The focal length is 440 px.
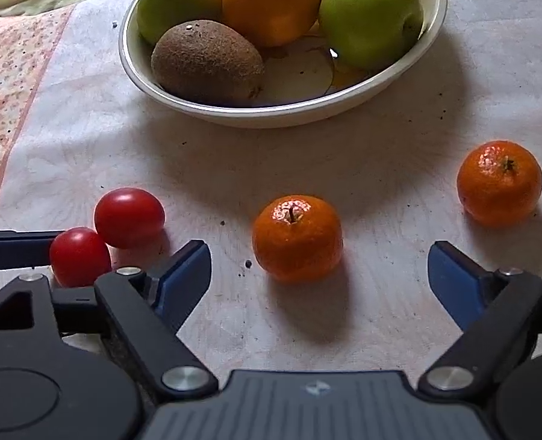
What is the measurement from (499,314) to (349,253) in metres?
0.119

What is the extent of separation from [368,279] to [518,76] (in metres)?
0.147

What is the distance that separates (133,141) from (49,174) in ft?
0.194

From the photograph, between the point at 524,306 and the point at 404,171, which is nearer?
the point at 524,306

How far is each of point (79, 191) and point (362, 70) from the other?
0.171 meters

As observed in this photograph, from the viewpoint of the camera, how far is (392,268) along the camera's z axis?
0.610 ft

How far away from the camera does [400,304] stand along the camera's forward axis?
178mm

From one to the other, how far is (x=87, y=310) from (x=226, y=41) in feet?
0.536

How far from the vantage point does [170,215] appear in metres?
0.219

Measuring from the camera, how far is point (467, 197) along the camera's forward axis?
176 mm

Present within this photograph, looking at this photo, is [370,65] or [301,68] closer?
[370,65]

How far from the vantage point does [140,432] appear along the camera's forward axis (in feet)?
0.170

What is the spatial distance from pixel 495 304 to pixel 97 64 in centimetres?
29.6

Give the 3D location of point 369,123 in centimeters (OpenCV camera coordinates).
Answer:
(5.0, -4.9, 22.2)

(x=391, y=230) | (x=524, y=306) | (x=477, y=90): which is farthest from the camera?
(x=477, y=90)

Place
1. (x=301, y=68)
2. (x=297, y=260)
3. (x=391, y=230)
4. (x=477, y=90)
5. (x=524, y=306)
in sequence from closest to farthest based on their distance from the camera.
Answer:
(x=524, y=306) → (x=297, y=260) → (x=391, y=230) → (x=477, y=90) → (x=301, y=68)

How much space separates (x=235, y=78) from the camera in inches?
8.13

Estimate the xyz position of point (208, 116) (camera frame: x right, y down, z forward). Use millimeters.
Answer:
(-29, -46, 199)

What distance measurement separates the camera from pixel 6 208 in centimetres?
24.2

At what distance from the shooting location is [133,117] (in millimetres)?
255

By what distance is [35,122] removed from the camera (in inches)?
10.74

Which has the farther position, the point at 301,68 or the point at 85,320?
the point at 301,68

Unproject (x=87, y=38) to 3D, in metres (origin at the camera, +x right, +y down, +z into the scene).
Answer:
(-0.146, -0.134, 0.308)
